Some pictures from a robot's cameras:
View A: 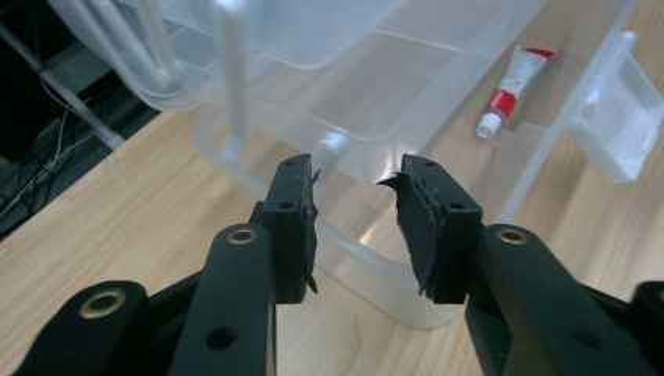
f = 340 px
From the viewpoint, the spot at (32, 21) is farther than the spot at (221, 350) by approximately 130.2 cm.
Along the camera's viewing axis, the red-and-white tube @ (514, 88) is 28.8 cm out.
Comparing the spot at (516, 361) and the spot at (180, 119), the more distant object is the spot at (180, 119).
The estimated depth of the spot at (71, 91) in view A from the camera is 131.5 cm.
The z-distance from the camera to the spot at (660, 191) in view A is 23.0 cm.
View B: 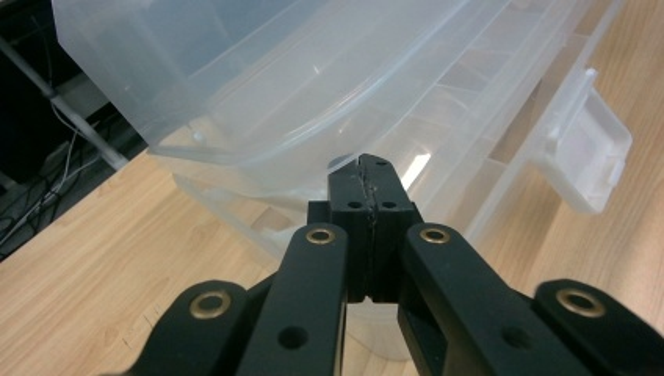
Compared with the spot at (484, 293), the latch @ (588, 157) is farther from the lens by 14.3 cm.
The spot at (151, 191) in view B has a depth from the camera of 36.5 cm.
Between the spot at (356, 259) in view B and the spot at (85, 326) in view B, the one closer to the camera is the spot at (356, 259) in view B.
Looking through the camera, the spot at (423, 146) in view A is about 29.6 cm away.
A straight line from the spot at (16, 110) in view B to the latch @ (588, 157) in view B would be 210.1 cm long.
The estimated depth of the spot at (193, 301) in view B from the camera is 6.0 cm.
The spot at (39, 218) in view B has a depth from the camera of 143.5 cm.
